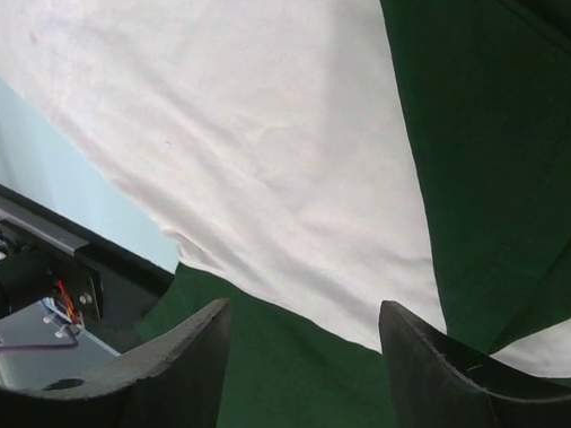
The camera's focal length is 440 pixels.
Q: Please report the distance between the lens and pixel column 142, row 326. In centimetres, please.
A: 46.3 cm
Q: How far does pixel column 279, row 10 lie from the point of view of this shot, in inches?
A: 10.0 in
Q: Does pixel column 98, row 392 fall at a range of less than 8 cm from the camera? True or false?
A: true
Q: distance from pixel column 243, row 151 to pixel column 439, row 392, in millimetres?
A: 245 mm
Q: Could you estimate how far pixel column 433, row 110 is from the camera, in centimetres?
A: 21.4 cm
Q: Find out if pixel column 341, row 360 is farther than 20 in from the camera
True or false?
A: false
